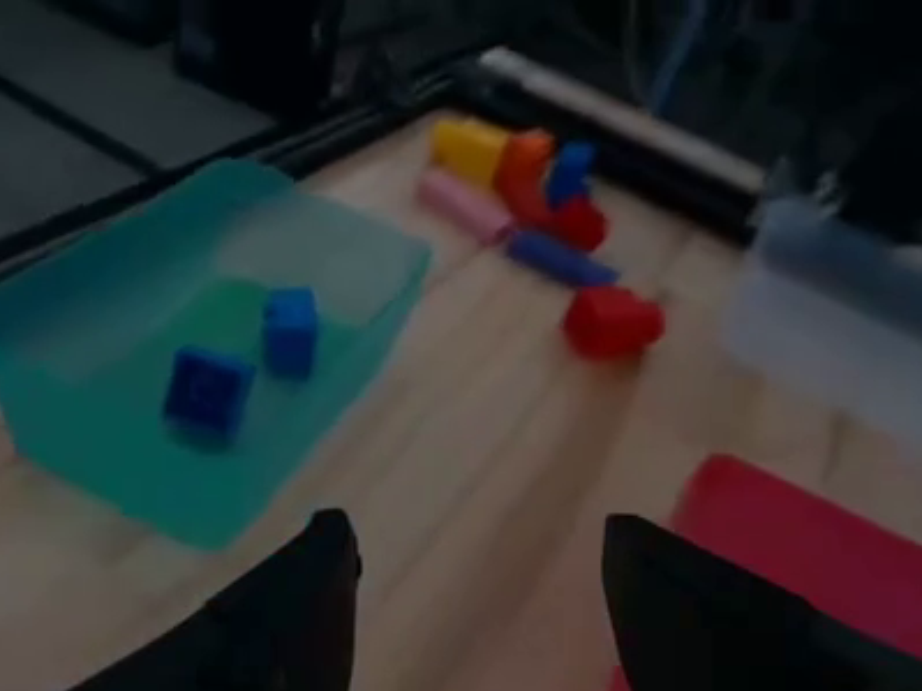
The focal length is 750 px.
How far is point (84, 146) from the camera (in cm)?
205.0
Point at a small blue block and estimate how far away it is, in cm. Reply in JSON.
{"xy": [290, 313], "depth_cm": 36.7}
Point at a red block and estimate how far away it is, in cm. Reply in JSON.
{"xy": [613, 322], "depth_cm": 44.3}
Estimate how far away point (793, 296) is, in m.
0.461
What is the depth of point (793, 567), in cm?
33.0
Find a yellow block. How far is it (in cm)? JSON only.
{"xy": [470, 142], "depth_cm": 57.2}
